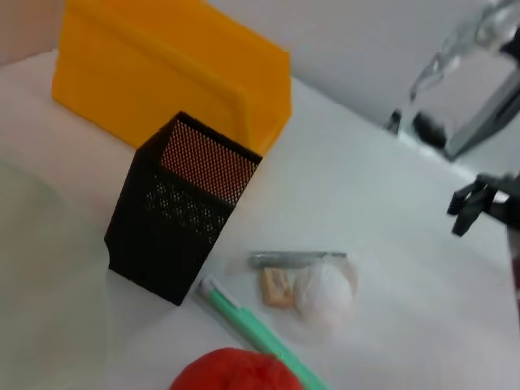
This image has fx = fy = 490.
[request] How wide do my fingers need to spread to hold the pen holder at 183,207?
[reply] Approximately 6.9 cm.
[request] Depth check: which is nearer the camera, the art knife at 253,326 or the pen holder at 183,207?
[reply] The pen holder.
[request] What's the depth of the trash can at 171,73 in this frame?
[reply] Approximately 42.1 cm.
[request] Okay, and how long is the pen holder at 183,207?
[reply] Approximately 12.6 cm.
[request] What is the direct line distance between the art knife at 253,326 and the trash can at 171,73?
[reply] Approximately 21.9 cm.
